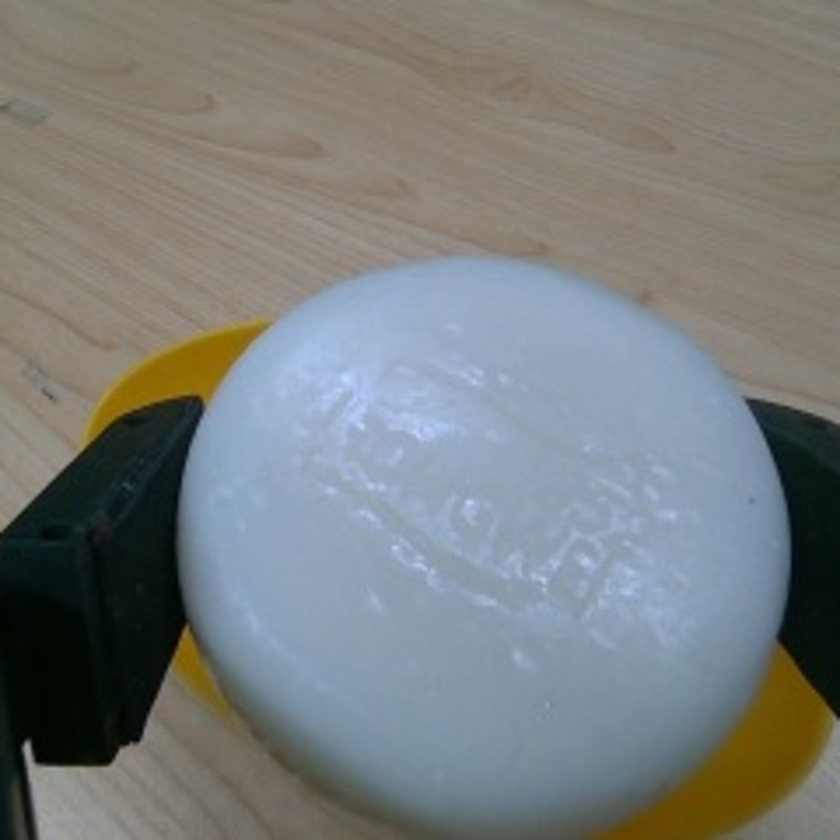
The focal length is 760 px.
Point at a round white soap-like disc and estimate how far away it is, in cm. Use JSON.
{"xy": [488, 530], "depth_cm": 7.2}
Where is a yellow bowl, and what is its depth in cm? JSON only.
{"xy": [764, 757], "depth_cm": 10.1}
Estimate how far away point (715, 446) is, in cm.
7.7
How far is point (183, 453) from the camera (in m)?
0.087
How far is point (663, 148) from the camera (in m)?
0.238
